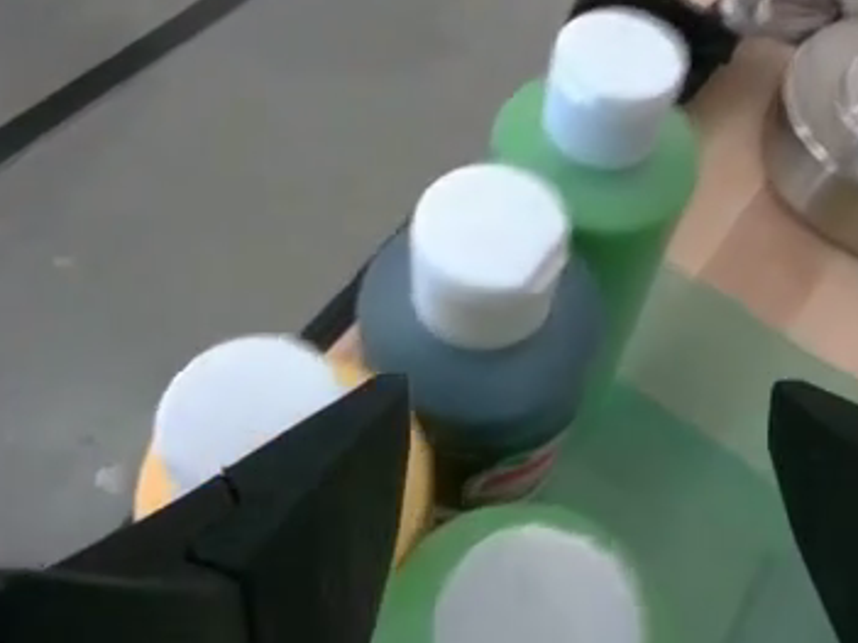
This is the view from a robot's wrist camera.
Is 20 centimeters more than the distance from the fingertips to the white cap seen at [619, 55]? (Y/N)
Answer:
Y
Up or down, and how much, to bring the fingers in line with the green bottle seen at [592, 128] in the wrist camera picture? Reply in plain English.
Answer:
Estimate: 2.7 centimeters up.
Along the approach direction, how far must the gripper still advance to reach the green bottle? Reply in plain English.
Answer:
6.6 centimeters forward.
